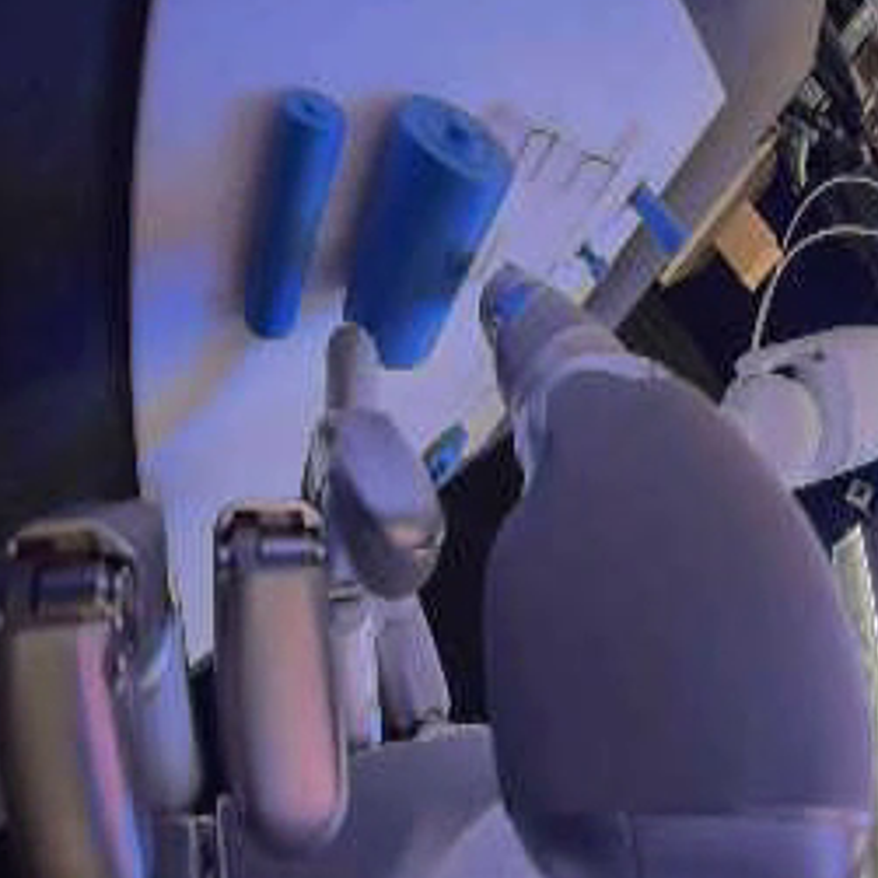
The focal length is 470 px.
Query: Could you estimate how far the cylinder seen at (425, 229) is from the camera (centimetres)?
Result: Looks like 10.9 cm.
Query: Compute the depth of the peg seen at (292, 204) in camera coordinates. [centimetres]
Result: It's about 8.8 cm away.
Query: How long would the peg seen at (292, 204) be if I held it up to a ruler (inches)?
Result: It's 1.8 in long.
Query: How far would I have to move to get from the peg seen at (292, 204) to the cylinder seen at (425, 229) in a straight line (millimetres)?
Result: About 34 mm.
